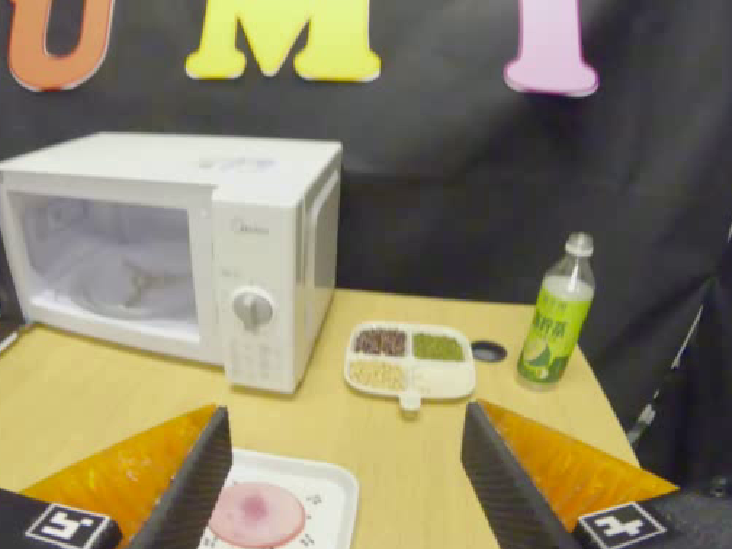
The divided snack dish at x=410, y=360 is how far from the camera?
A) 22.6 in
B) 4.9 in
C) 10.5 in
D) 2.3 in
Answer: A
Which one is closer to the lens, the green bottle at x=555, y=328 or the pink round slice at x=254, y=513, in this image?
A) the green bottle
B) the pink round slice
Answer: B
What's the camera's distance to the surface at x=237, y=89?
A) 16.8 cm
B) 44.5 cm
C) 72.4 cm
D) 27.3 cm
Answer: C
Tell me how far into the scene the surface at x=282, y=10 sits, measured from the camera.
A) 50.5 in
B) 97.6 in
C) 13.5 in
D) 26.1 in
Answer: D
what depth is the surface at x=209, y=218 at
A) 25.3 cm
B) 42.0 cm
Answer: B
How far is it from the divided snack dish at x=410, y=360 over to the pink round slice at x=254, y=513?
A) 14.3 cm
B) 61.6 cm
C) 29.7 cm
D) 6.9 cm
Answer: C
